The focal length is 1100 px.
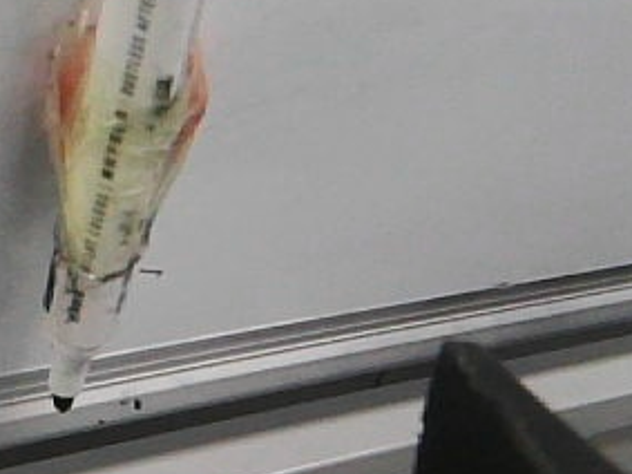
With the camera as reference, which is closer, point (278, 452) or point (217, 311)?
point (217, 311)

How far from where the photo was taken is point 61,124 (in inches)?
7.03

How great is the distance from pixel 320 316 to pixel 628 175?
86 mm

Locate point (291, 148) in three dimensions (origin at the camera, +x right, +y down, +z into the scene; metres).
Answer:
(-0.005, -0.018, 0.227)

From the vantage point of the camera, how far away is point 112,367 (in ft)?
0.815

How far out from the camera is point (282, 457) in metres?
0.304

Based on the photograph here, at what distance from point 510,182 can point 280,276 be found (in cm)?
6.0

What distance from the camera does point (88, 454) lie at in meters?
0.279

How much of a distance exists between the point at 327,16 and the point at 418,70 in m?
0.029

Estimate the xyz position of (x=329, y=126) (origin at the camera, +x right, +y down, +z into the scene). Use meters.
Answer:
(0.003, -0.023, 0.227)

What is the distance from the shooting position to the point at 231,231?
0.236 metres

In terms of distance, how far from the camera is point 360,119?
23.0 cm

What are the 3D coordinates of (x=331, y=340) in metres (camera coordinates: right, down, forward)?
(0.004, 0.025, 0.276)

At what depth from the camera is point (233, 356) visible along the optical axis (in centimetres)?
26.3

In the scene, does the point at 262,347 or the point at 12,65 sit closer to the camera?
the point at 12,65

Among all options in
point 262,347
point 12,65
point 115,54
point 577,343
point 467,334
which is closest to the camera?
point 115,54

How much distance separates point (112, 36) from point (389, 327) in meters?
0.142

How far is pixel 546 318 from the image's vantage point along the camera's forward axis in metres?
0.311

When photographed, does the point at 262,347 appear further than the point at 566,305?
No

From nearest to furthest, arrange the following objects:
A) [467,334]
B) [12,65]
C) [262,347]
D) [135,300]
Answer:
[12,65]
[135,300]
[262,347]
[467,334]

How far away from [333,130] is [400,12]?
0.029 meters

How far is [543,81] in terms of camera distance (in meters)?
0.247

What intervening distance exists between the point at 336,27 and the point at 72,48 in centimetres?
5.5
